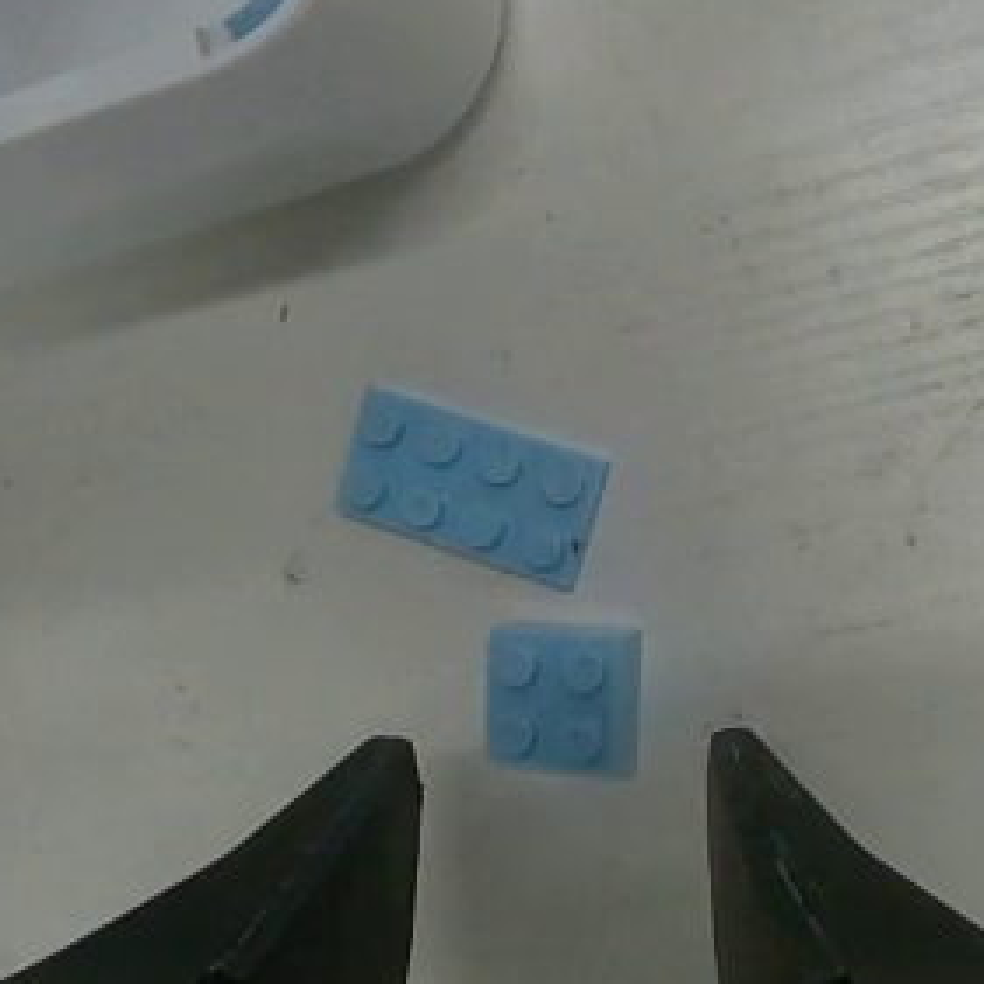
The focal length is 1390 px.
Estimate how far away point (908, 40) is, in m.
0.152
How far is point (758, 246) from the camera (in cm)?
15.7
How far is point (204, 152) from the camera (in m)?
0.145
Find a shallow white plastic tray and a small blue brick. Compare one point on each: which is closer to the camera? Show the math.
Shallow white plastic tray: at (124, 127), depth: about 13.5 cm
Small blue brick: at (558, 681), depth: about 15.7 cm
Compare the depths: 13.5 < 15.7
Closer to the camera: shallow white plastic tray
